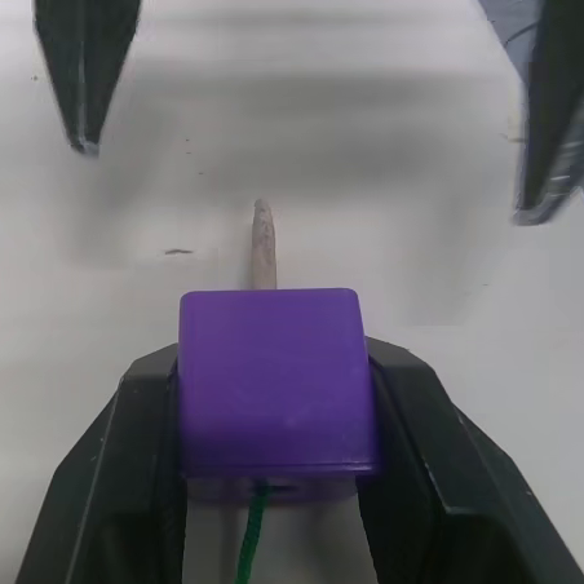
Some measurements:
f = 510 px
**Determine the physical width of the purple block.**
2.8 centimeters.

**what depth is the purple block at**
7.4 centimeters.

